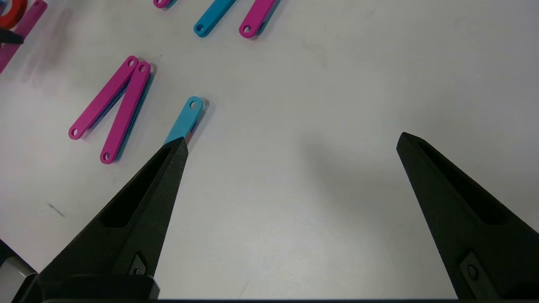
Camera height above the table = 259 mm
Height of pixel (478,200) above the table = 163 mm
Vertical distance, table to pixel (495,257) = 176 mm
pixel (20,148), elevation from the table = 0 mm
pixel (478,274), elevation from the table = 170 mm
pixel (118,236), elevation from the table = 196 mm
